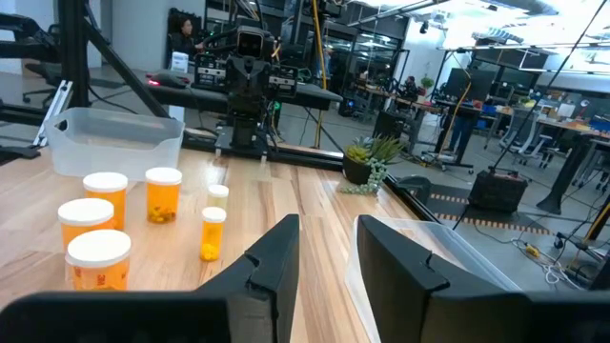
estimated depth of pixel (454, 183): 146.5 inches.
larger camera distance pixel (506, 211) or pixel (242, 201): Pixel (506, 211).
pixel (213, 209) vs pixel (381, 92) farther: Pixel (381, 92).
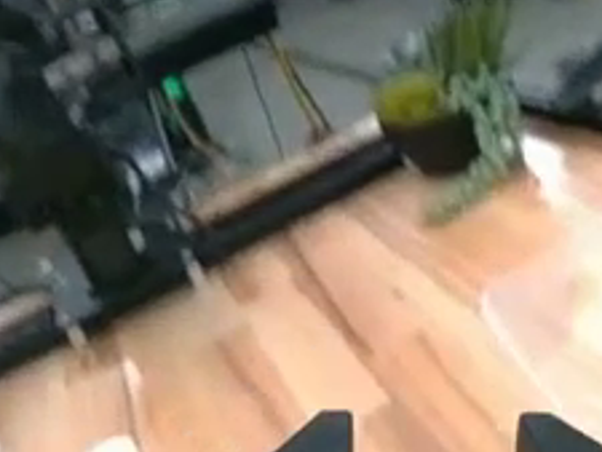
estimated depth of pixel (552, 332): 17.5 inches.
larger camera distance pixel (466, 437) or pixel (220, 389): Pixel (220, 389).
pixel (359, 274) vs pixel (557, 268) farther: Pixel (359, 274).
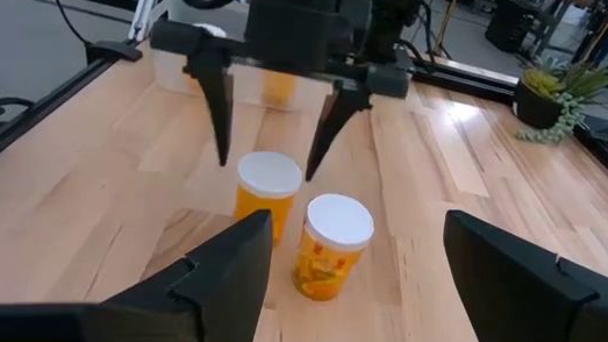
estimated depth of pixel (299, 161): 15.8 inches.
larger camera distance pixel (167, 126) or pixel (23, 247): Pixel (167, 126).
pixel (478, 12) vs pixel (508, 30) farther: Pixel (478, 12).
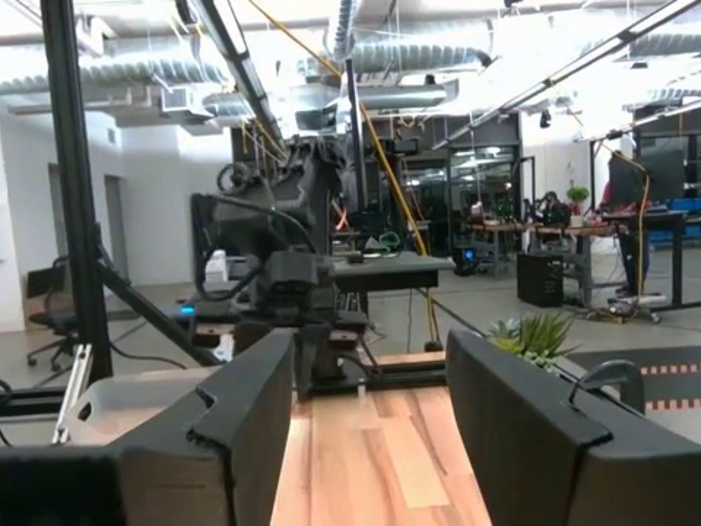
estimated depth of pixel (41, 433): 29.0 inches.
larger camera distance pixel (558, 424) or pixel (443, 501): Pixel (443, 501).
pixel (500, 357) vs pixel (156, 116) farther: Pixel (156, 116).
